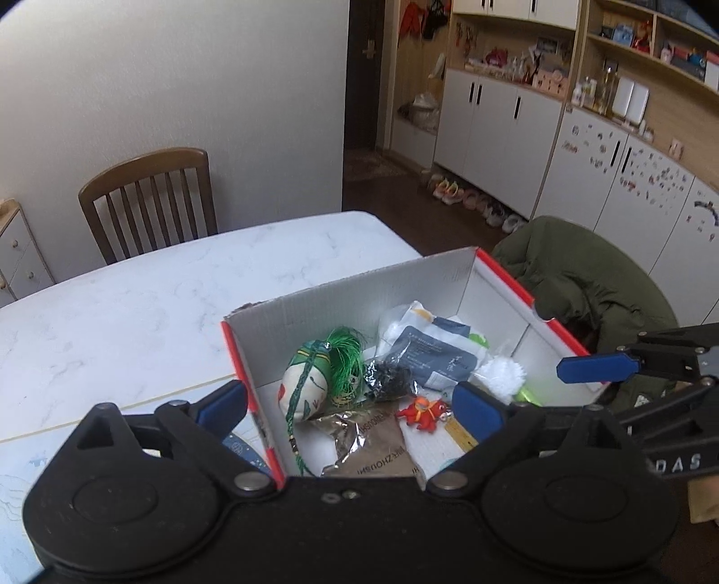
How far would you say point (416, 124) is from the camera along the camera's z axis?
8.199 feet

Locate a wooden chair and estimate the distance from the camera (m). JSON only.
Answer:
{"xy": [157, 164], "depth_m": 0.850}

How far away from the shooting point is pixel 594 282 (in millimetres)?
573

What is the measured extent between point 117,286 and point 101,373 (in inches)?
6.76

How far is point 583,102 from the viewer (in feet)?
4.075

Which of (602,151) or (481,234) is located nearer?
(602,151)

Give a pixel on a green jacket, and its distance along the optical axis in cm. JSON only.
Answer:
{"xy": [584, 279], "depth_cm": 59.1}

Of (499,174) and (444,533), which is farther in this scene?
(499,174)

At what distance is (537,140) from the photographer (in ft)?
5.160

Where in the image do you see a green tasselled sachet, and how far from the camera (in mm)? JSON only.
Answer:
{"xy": [310, 382], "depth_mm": 268}

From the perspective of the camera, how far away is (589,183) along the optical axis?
1.374 metres

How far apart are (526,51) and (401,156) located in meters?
1.511

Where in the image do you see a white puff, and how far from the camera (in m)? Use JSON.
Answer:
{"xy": [501, 375], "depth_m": 0.326}

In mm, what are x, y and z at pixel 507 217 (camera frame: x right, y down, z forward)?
(1047, -607, 2060)

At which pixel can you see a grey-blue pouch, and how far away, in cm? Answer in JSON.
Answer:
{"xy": [436, 355], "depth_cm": 32.9}

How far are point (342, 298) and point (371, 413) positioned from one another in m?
0.110

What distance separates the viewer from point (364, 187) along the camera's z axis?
2.439m

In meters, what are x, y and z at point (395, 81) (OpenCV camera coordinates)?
(0.378, -2.012, 2.491)

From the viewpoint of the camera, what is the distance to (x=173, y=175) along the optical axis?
0.933 meters

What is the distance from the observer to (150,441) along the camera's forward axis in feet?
0.255

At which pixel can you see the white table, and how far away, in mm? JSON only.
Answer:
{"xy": [157, 292], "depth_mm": 438}

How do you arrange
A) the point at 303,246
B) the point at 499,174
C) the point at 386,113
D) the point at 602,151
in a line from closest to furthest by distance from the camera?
the point at 303,246
the point at 602,151
the point at 499,174
the point at 386,113

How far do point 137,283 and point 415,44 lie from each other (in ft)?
9.876
